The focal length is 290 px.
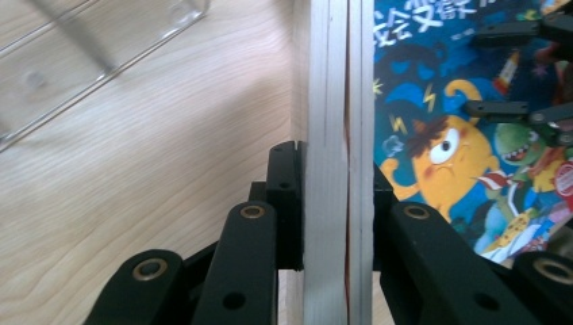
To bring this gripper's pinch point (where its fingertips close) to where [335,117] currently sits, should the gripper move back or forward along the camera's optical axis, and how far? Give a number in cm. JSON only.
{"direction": "back", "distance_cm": 4.0}

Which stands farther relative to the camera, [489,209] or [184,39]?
[489,209]

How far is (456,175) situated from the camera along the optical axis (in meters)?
0.246

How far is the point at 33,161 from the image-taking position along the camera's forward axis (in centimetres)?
19.1

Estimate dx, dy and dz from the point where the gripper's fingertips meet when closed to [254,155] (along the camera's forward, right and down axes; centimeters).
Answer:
(11.7, -3.5, -0.8)

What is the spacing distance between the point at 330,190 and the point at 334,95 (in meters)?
0.023

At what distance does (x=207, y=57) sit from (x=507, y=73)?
256 mm

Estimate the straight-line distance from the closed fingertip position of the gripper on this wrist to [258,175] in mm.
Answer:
123

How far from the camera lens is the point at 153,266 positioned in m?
0.061

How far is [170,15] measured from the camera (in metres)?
0.208

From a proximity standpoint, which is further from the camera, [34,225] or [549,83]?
[549,83]

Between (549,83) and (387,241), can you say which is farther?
(549,83)

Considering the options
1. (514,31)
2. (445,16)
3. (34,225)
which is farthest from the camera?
(445,16)

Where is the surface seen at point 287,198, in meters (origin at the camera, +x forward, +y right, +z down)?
(0.082, 0.000, 0.010)

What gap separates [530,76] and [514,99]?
29mm

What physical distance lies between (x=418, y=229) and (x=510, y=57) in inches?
10.74

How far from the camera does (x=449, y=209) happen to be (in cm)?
24.5

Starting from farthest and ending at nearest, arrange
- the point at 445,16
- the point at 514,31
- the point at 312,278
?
1. the point at 445,16
2. the point at 514,31
3. the point at 312,278

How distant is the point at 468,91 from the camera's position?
24.5cm

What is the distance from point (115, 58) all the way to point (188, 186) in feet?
0.331

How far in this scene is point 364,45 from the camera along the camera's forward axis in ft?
0.240

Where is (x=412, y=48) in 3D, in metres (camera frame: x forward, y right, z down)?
(0.229, 0.099, -0.090)

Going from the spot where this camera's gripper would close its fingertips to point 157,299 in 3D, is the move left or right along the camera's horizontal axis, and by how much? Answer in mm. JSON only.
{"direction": "left", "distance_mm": 33}

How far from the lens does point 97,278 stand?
0.204m

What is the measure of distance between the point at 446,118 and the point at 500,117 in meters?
0.037

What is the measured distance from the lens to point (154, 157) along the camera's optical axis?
0.689ft

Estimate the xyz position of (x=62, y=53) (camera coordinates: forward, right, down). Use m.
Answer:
(0.192, -0.148, -0.072)
